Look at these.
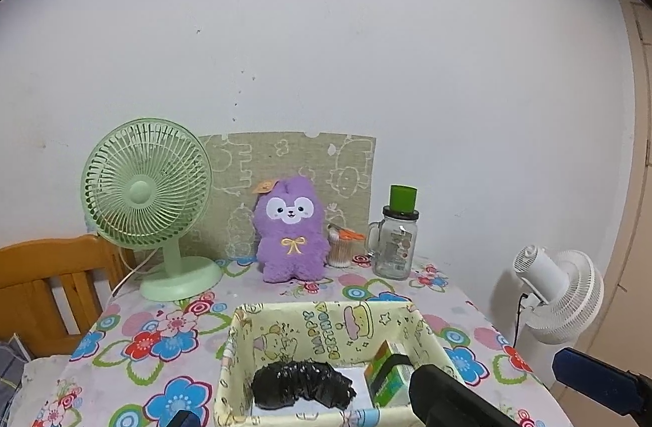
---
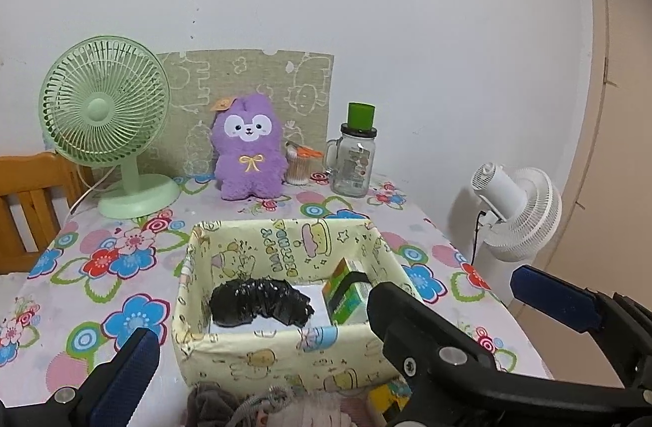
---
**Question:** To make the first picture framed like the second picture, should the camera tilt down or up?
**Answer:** down

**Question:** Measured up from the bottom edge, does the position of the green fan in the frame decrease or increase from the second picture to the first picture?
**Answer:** decrease

